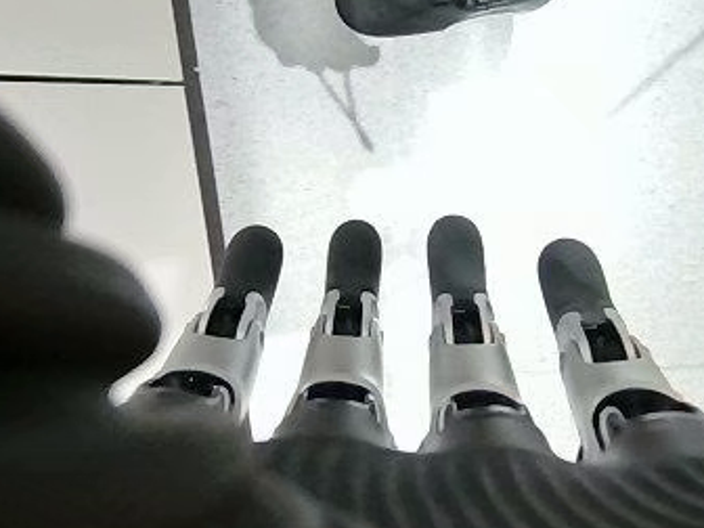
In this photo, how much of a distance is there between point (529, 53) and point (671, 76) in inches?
4.72

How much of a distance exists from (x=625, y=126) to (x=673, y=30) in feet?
0.281

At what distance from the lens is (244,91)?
0.579 metres

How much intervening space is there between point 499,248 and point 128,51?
0.357 m

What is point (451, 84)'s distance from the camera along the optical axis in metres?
0.571

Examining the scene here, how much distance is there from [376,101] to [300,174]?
9.5 centimetres

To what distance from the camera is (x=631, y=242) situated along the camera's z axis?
0.596 m

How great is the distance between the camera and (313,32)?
566mm

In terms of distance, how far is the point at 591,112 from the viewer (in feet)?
1.867

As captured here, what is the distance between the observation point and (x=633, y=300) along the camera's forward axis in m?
0.610

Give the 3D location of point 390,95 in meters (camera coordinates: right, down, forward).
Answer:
(0.035, -0.151, 0.576)

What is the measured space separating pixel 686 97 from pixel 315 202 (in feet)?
1.087

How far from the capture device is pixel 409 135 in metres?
0.584

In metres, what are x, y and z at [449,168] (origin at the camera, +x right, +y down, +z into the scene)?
(0.088, -0.087, 0.590)

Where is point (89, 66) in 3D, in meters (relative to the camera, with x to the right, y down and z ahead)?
(-0.147, -0.112, 0.368)

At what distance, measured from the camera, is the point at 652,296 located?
0.608m

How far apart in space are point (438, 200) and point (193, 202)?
221 millimetres

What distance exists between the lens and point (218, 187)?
1.957 feet
